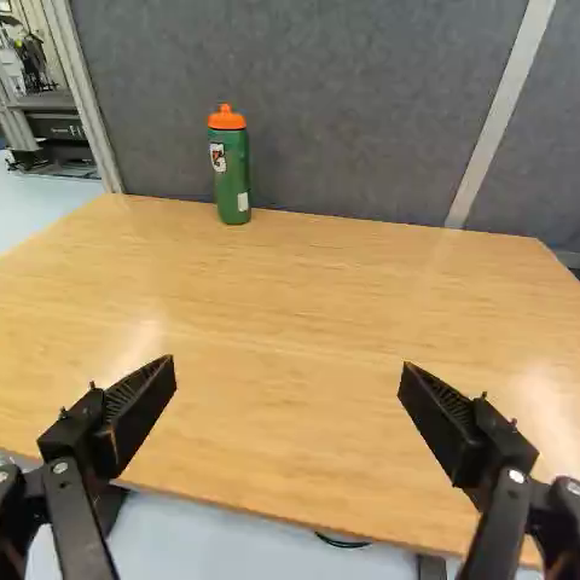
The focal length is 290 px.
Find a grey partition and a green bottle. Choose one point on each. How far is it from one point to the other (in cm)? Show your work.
Grey partition: at (373, 109), depth ~ 56.1 cm
Green bottle: at (230, 169), depth ~ 55.6 cm
Difference across the image ~ 30.6 cm
Depth difference = 56.1 - 55.6 = 0.5 cm
Straight-line distance = sqrt(difference across the image**2 + depth difference**2) = sqrt(30.6**2 + 0.5**2) = 30.6 cm
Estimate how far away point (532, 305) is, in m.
0.46
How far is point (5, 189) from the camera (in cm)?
248.9
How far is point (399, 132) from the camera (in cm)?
57.8
